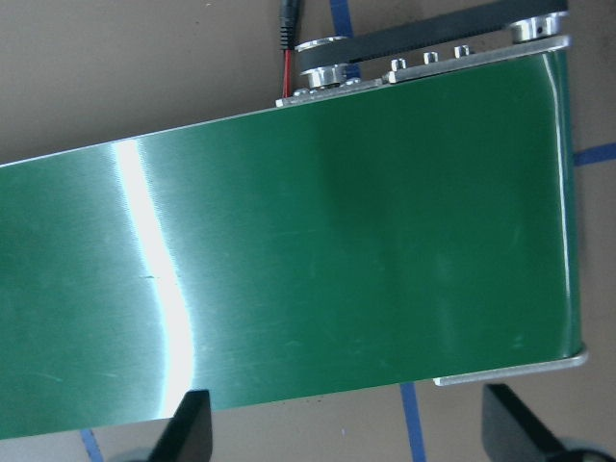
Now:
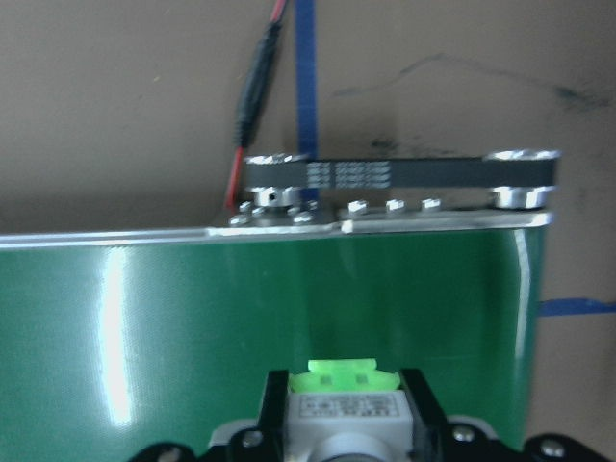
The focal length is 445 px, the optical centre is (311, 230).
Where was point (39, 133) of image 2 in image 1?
[119, 70]
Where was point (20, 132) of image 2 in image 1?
[104, 72]
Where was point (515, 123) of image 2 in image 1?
out of view
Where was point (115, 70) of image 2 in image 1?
[173, 2]
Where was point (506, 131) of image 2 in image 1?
out of view
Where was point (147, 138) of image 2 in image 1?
[208, 57]
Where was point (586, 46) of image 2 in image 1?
out of view
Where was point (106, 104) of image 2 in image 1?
[169, 34]
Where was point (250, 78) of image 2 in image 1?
out of view
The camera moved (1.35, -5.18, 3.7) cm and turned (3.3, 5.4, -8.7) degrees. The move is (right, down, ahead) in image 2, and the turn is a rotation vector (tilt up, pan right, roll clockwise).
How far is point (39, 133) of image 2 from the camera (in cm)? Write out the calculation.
In image 1: (119, 70)
Lens distortion: small
Corrected for the turn = (119, 70) rotated by (-3.3, -5.4, 8.7) degrees = (98, 61)
Parallax in y = 61 - 133 = -72 px
Pixels from centre = 61 - 230 = -169 px
Depth = (focal length * move down - pixels from centre * move ahead) / parallax = (445 * (-5.18) - (-169) * 3.7) / (-72) = (-2305.1 - (-625.3)) / (-72) = -1679.8 / (-72) = 23.3 cm
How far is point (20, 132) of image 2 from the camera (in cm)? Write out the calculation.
In image 1: (104, 72)
Lens distortion: small
Corrected for the turn = (104, 72) rotated by (-3.3, -5.4, 8.7) degrees = (81, 60)
Parallax in y = 60 - 132 = -72 px
Pixels from centre = 60 - 230 = -170 px
Depth = (focal length * move down - pixels from centre * move ahead) / parallax = (445 * (-5.18) - (-170) * 3.7) / (-72) = (-2305.1 - (-629)) / (-72) = -1676.1 / (-72) = 23.3 cm
